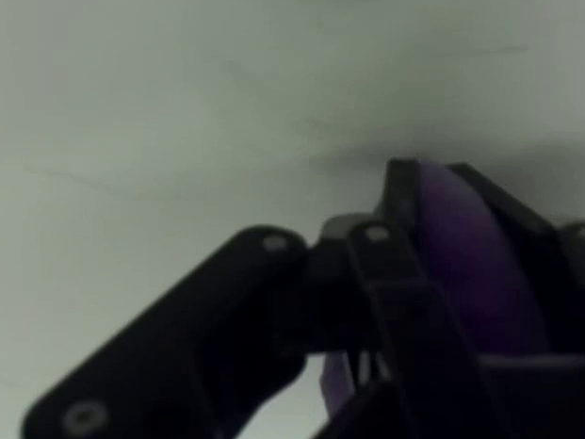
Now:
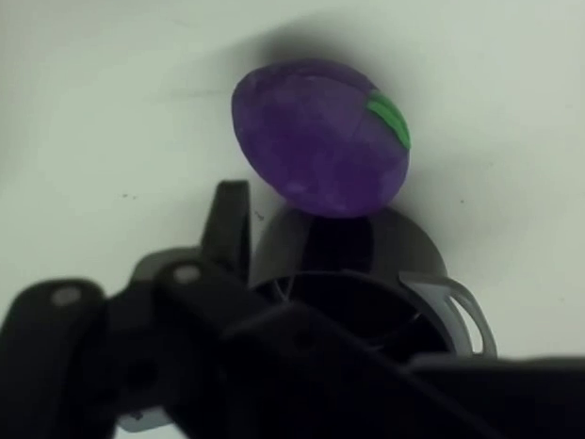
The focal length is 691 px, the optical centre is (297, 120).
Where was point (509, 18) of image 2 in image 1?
hidden
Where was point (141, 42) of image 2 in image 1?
out of view
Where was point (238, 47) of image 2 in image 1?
hidden
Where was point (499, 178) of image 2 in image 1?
out of view
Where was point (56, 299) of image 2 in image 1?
on the gripper
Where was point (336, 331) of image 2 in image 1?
on the gripper
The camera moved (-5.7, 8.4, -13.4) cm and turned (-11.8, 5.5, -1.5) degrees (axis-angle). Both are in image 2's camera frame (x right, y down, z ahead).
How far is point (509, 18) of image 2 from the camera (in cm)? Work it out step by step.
In image 1: hidden, so can't triangulate
Depth ≈ 33.5 cm
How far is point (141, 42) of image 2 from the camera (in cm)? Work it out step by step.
In image 1: out of view, so can't triangulate
Depth ≈ 35.9 cm
